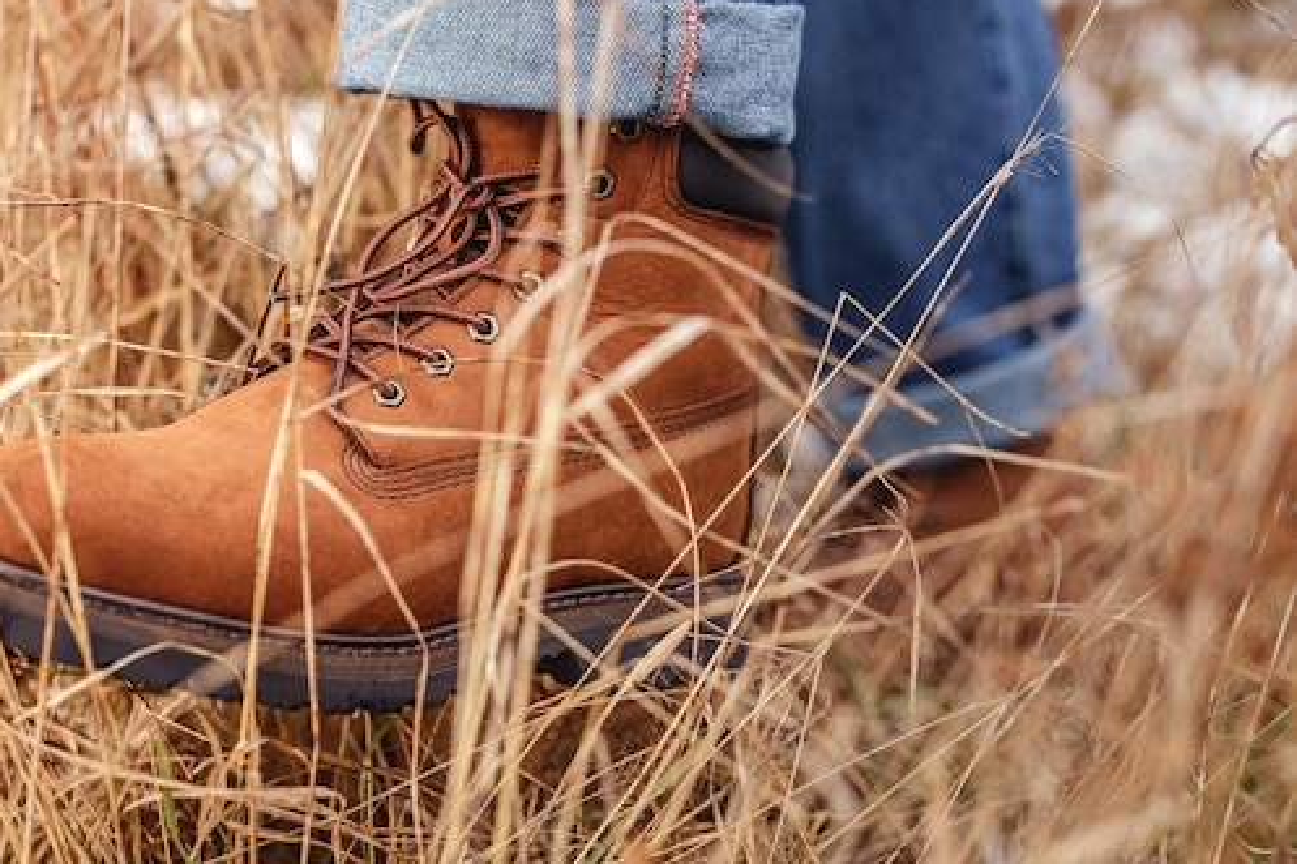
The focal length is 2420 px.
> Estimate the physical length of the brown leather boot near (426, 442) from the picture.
31.2 centimeters.
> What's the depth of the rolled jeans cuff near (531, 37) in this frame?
88.2 centimeters.
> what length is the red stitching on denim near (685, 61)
4.5 centimeters.
